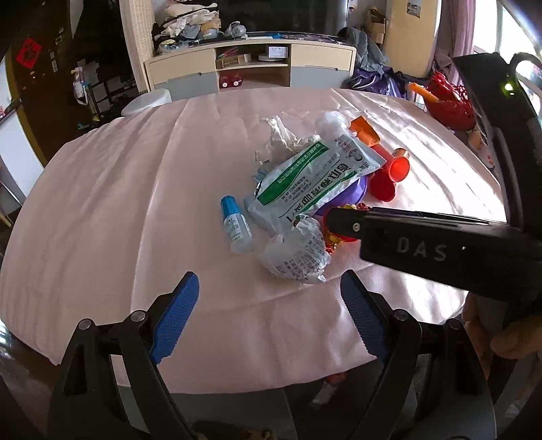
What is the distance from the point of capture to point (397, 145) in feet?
0.912

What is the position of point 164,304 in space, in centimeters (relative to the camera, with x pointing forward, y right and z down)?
(7.8, -4.7, 3.8)

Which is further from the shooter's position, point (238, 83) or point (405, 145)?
point (238, 83)

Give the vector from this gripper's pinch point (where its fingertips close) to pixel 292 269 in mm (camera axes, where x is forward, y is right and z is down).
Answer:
(1, 14, -1)

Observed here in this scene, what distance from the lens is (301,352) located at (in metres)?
0.119

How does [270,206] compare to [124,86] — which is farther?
[124,86]

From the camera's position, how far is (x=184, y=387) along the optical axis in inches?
3.94

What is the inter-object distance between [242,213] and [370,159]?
12.5cm

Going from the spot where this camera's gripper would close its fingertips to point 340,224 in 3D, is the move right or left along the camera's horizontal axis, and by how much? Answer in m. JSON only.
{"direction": "right", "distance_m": 0.046}

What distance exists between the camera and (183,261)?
0.523 feet

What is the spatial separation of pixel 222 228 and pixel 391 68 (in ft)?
6.075

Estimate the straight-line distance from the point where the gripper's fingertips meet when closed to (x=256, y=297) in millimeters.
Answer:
28

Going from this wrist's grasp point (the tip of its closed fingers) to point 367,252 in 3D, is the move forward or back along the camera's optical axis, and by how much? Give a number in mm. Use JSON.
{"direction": "back", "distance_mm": 54}

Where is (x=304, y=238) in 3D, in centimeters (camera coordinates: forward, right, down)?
(12.8, 2.1, 1.2)

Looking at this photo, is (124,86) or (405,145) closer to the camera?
(405,145)

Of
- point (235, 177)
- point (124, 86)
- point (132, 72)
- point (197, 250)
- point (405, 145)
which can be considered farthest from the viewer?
point (124, 86)

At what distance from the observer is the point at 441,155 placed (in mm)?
273

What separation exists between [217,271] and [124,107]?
1.923 metres

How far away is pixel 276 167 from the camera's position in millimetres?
182

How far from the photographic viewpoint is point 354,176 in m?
0.161

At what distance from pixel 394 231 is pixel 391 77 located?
1814 millimetres

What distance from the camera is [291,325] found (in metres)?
0.131

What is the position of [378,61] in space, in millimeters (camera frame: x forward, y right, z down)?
(1124, 833, -1218)

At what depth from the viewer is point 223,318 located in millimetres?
133

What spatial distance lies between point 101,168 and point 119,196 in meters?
0.112

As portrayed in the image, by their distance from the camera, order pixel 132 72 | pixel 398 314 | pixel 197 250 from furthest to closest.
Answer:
pixel 132 72, pixel 197 250, pixel 398 314

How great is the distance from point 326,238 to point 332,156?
0.235 ft
